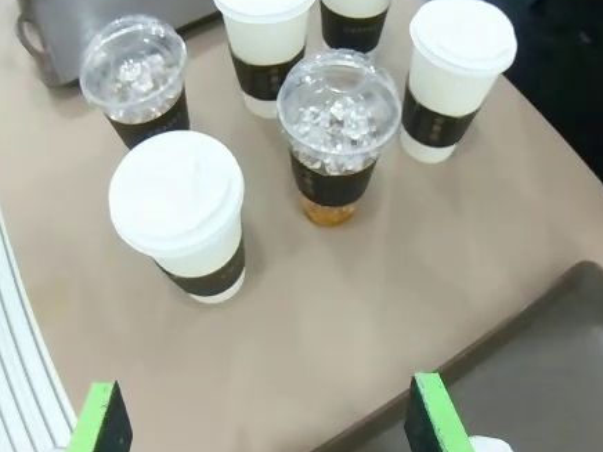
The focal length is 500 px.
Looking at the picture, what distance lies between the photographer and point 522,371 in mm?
414

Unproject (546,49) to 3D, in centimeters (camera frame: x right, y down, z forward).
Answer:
(29.0, -21.3, 52.3)

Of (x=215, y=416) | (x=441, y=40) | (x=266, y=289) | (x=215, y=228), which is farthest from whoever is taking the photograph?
(x=266, y=289)

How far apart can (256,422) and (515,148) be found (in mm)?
395

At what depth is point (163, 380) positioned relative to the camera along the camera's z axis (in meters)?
0.418

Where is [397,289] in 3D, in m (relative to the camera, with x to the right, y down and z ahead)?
(0.088, 0.059, 0.454)

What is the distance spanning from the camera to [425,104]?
0.435 metres

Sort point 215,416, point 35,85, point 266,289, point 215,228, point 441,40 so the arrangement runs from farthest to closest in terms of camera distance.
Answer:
1. point 35,85
2. point 266,289
3. point 215,416
4. point 441,40
5. point 215,228

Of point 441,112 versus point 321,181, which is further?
point 441,112

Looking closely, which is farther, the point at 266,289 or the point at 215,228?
the point at 266,289

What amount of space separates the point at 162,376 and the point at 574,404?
0.379 meters

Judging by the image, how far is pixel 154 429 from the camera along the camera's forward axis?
1.310ft

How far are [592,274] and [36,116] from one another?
64.4cm

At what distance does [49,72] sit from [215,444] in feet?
1.556

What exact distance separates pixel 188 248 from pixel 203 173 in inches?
1.89

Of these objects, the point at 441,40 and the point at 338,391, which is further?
the point at 338,391

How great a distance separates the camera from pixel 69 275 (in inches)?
18.12

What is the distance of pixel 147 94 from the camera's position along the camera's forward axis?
370 millimetres

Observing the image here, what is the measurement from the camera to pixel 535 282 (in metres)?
0.455

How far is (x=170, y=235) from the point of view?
0.295m

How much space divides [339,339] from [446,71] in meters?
0.246

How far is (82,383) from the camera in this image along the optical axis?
41.5cm

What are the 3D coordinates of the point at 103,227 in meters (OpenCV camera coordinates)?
(-0.201, 0.001, 0.482)
